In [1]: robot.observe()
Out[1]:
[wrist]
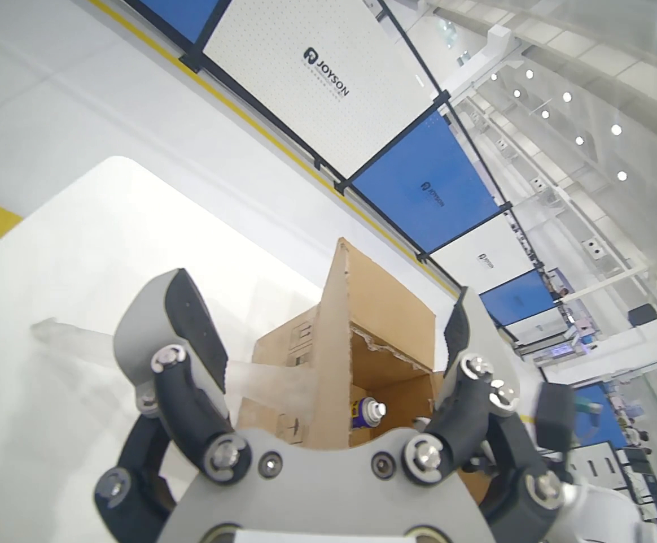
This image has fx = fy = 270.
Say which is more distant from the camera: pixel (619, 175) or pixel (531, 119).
pixel (531, 119)
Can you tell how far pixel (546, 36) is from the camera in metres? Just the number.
6.60
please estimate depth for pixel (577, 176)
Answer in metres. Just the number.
6.79
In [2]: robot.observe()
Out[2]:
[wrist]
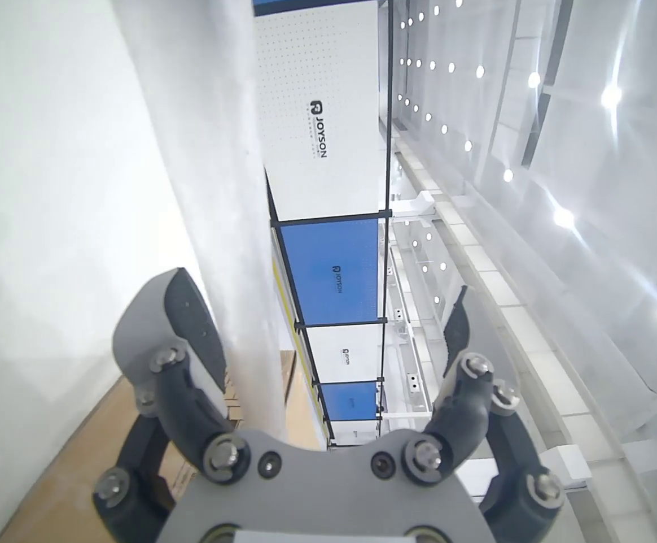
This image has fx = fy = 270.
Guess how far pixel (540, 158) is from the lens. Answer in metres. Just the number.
6.45
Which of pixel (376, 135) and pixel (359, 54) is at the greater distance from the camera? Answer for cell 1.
pixel (376, 135)
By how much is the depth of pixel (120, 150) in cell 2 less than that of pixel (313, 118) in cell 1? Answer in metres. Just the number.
1.82
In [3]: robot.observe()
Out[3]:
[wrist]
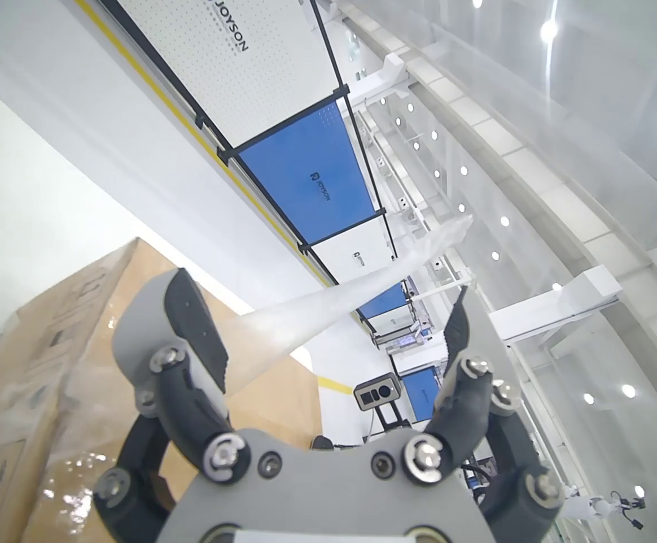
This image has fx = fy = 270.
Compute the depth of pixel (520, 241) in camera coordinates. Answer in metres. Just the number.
6.95
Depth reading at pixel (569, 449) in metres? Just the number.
5.55
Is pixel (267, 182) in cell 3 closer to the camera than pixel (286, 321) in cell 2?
yes
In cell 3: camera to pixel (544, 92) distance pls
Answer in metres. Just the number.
5.21
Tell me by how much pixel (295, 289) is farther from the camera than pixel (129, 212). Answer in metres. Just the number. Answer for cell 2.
2.72
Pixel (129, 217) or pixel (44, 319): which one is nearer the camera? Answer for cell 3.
pixel (44, 319)
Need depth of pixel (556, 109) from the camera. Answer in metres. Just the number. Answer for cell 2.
5.87
